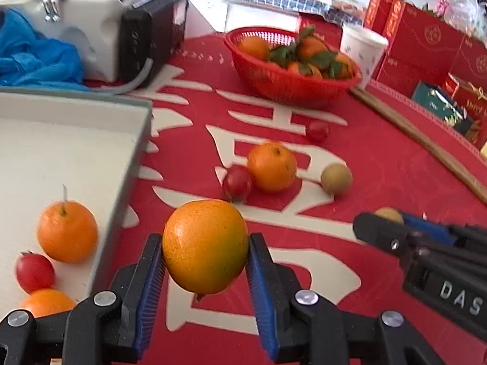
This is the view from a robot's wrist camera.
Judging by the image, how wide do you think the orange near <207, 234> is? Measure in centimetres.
About 3.1 centimetres
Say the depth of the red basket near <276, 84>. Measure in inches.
About 11.2 inches
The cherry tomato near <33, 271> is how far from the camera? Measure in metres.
About 0.129 metres
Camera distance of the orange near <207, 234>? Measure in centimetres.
About 10.0 centimetres
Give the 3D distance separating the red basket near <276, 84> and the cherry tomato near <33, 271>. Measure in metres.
About 0.264 metres
